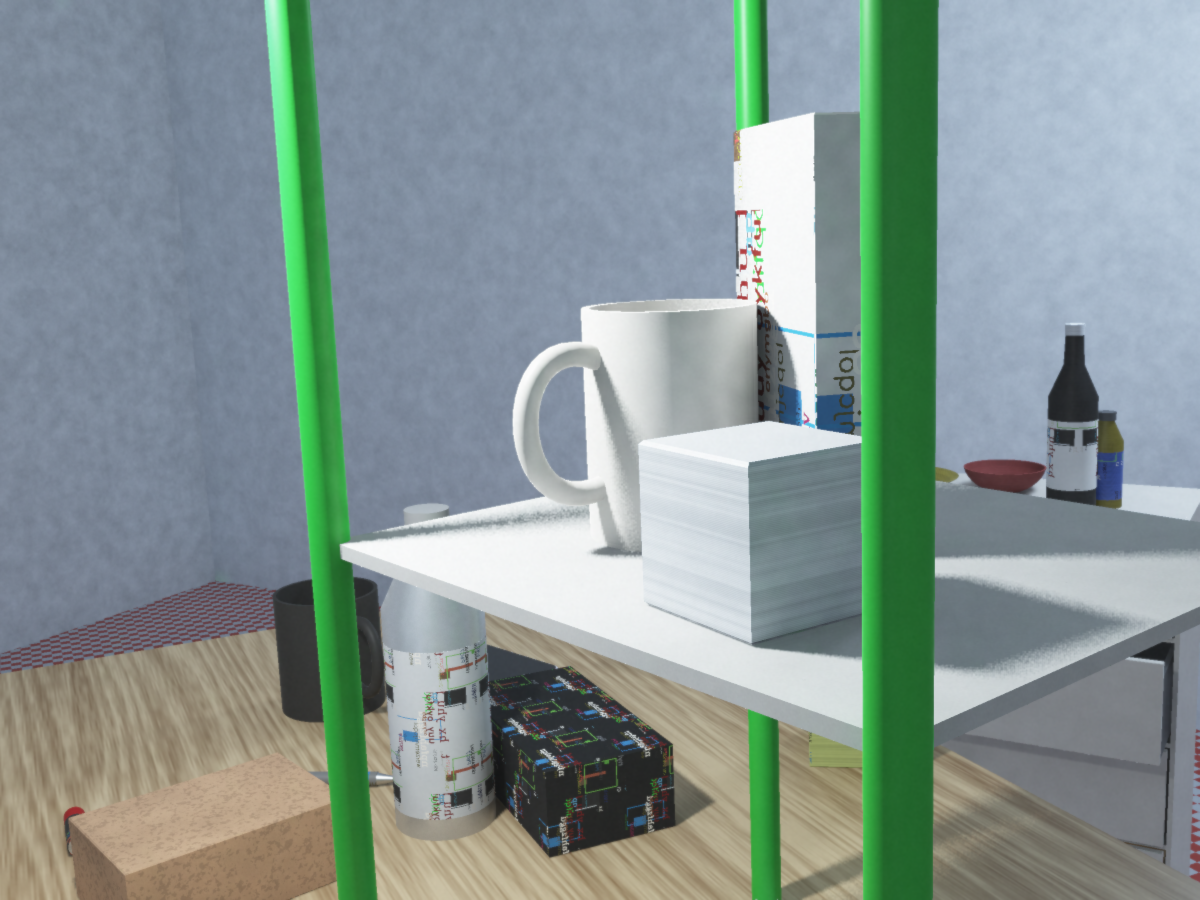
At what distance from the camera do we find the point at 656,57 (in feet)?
12.344

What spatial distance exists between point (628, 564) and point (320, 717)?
651 mm

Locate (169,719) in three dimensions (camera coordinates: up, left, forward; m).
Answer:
(-0.229, 0.365, 1.096)

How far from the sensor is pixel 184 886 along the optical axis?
0.747 metres

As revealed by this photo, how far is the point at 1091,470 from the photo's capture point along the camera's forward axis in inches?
80.43

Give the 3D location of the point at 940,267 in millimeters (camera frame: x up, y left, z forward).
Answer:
(488, -910, 3452)

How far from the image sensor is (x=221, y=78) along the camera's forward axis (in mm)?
4631

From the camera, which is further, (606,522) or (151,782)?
(151,782)

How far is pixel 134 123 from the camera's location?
4.649 meters

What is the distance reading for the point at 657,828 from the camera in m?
0.862

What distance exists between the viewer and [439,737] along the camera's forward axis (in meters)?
0.848

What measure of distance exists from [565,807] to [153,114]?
445.4 cm

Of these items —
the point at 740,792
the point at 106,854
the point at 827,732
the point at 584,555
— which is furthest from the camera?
the point at 740,792

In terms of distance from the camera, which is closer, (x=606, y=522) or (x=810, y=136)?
(x=810, y=136)

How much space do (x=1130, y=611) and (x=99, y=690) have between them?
995 millimetres

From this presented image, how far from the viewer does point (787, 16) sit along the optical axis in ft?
11.629

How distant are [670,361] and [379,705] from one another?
0.690 m
